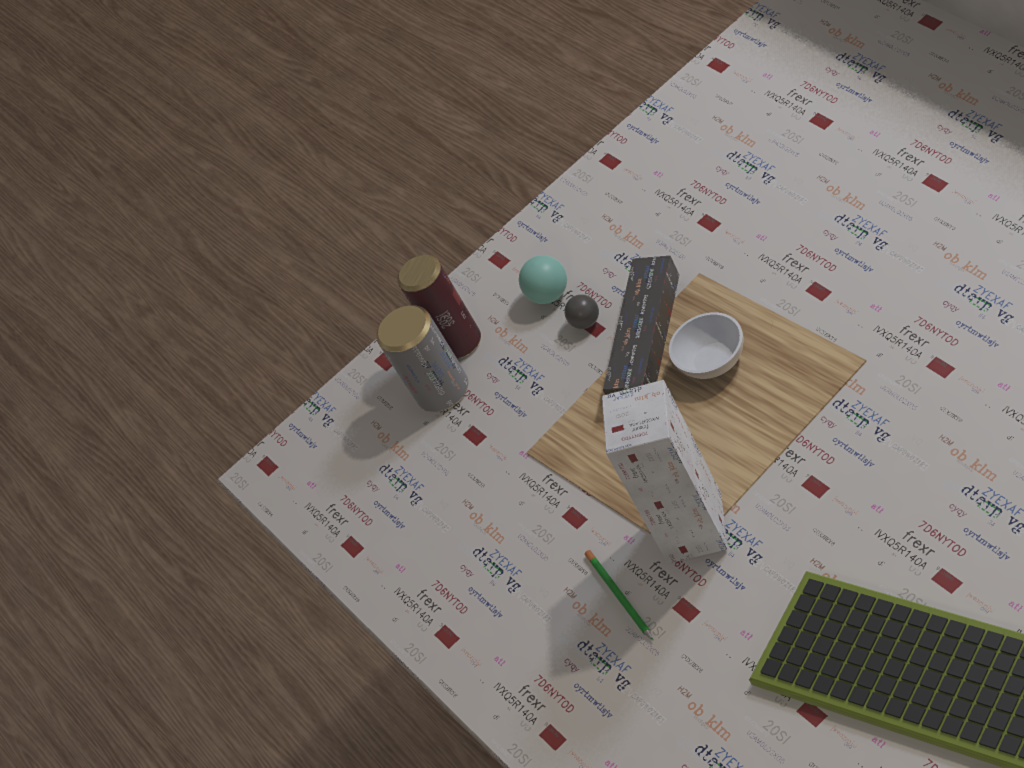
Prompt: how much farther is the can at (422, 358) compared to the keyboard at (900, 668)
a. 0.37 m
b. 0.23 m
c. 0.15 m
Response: a. 0.37 m

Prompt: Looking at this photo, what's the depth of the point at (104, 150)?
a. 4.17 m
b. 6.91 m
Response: a. 4.17 m

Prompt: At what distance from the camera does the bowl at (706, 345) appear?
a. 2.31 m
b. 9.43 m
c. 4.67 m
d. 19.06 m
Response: a. 2.31 m

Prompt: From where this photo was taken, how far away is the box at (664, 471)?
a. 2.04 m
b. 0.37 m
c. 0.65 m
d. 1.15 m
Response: a. 2.04 m

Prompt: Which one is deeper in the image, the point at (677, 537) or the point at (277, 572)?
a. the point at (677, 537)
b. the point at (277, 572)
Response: b. the point at (277, 572)

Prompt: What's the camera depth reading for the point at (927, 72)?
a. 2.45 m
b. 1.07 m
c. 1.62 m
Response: a. 2.45 m

